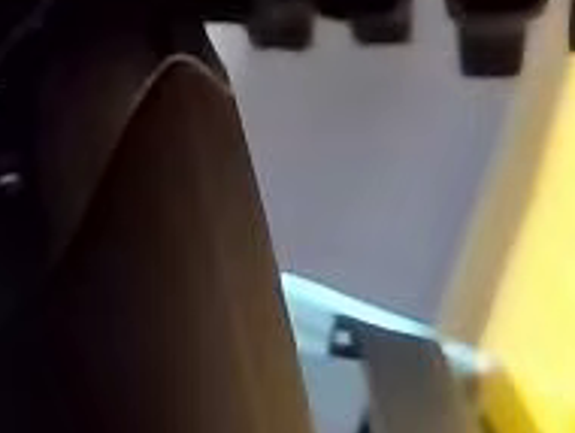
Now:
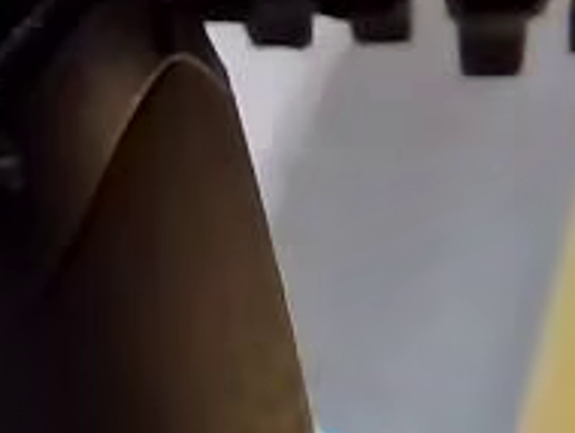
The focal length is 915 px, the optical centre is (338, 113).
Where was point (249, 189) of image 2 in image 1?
on the gripper
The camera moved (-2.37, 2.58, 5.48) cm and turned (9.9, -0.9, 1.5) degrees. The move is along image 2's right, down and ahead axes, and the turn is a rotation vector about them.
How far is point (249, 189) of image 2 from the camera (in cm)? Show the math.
In image 1: it moves with the camera, so can't triangulate
Depth by eye: about 8.4 cm
